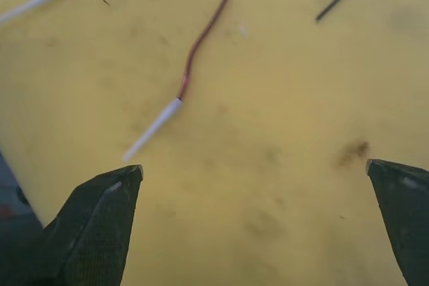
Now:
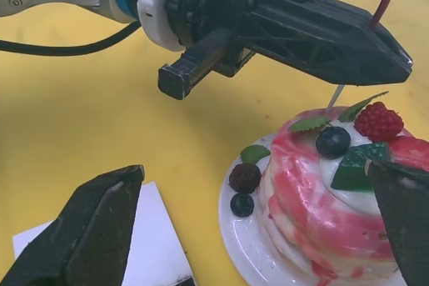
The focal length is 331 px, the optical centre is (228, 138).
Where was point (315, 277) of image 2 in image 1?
out of view
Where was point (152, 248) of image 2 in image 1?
out of view
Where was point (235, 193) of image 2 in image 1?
out of view
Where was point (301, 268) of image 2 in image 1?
out of view
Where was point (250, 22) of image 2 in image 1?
out of view
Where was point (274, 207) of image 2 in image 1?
out of view
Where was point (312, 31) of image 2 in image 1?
out of view
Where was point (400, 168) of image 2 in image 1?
on the gripper
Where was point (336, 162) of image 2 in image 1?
out of view
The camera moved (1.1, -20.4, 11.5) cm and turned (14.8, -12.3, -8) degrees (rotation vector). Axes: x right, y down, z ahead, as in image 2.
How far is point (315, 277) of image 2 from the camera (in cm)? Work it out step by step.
Match in image 1: out of view, so can't triangulate
Estimated depth ~ 16.1 cm
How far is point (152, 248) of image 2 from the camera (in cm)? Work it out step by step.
Match in image 1: out of view, so can't triangulate
Estimated depth ~ 18.3 cm
